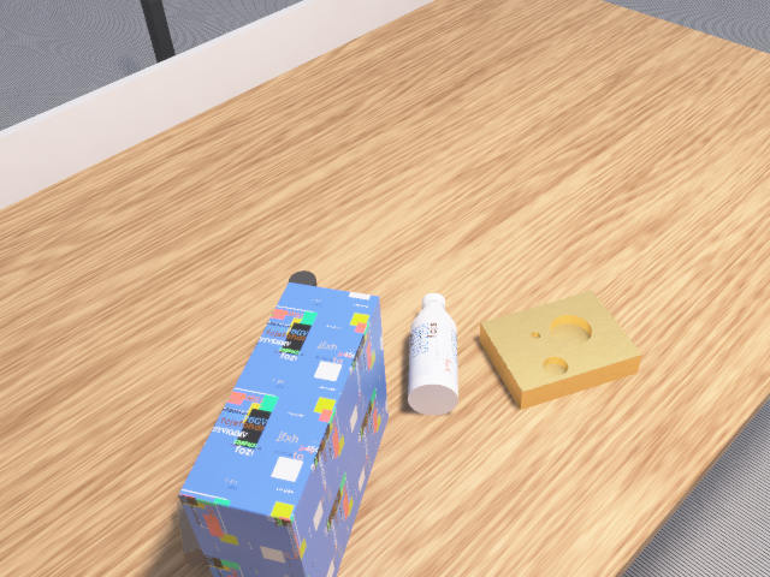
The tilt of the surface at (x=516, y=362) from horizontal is 0 degrees.
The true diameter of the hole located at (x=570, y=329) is 5 cm.
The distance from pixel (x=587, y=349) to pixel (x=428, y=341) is 19 cm.
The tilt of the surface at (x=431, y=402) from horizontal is 90 degrees.
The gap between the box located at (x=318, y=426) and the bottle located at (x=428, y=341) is 2 cm.
